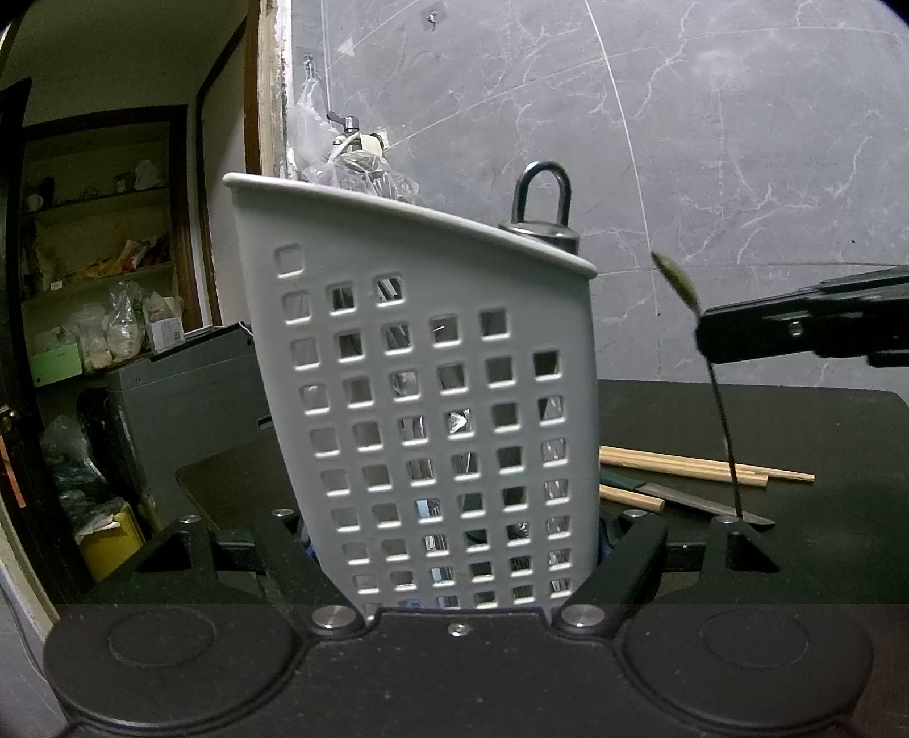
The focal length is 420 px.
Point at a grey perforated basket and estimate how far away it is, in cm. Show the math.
Position in the image: (432, 398)
Opposite edges: (266, 393), (596, 390)
Apparent size = √((596 − 266)² + (393 − 390)²) = 330 px
Actual size ≈ 7.2 cm
Depth = focal length × actual size ÷ apparent size = 420 × 7.2 ÷ 330 = 9.2 cm
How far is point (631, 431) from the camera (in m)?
0.360
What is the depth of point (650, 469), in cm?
27.6
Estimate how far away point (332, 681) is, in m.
0.042
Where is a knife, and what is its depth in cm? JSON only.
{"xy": [688, 500], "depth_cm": 22.3}
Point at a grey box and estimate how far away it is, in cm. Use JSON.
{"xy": [188, 409], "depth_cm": 92.8}
